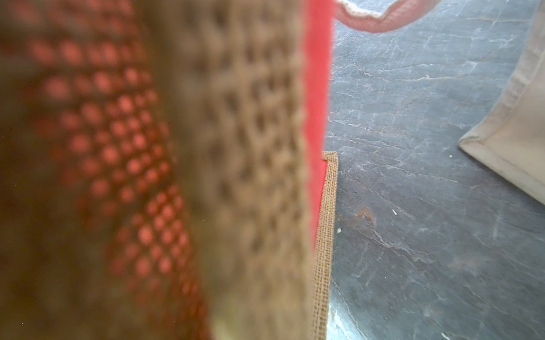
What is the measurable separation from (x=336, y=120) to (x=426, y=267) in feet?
0.588

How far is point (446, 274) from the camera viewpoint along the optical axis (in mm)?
164

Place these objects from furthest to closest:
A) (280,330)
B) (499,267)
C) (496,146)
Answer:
(496,146)
(499,267)
(280,330)

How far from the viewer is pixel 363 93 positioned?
0.282 meters

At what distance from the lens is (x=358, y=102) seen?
0.918 ft

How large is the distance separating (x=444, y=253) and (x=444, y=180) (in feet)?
0.201

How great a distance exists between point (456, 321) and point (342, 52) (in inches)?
13.40

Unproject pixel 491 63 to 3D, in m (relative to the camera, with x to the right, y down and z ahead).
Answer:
(0.229, -0.105, 0.224)

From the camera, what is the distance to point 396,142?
0.230 meters

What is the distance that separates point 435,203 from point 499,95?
0.121m

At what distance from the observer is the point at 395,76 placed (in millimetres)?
273

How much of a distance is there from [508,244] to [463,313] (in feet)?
0.187

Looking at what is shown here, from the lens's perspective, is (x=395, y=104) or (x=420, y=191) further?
(x=395, y=104)

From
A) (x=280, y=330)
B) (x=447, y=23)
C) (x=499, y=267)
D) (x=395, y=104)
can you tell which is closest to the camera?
(x=280, y=330)

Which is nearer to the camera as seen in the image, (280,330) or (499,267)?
(280,330)

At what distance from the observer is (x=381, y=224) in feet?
0.655

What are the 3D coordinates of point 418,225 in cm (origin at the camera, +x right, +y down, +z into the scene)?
(12.7, 4.5, 18.6)

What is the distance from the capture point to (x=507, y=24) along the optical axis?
0.776ft

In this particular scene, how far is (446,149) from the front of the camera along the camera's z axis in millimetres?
205

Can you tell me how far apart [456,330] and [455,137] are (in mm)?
153

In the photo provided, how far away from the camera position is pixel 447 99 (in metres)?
0.227

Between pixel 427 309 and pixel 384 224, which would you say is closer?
pixel 427 309

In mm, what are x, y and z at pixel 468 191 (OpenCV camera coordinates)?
(165, 17, 182)
